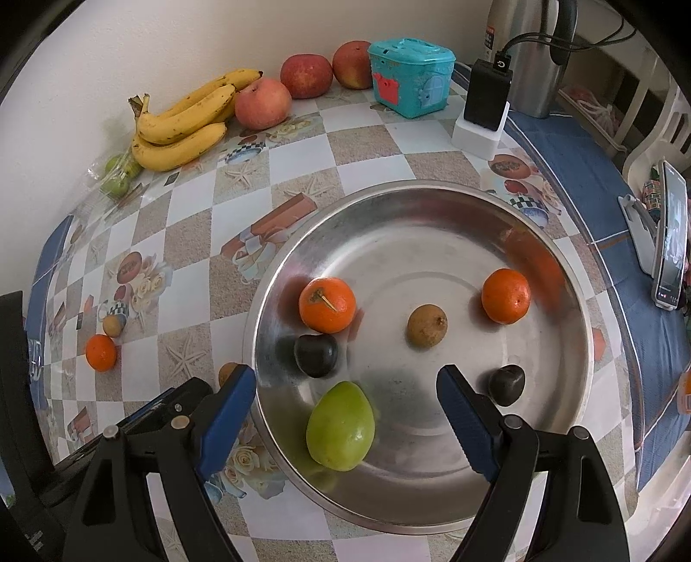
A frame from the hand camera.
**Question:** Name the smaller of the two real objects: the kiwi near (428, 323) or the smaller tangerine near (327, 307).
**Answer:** the kiwi

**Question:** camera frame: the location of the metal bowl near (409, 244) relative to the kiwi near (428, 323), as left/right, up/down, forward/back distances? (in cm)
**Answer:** 0 cm left, 5 cm up, 4 cm forward

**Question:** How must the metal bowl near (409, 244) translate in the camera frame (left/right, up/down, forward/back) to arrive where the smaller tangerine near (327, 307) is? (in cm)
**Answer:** 6 cm left, 5 cm down, 4 cm back

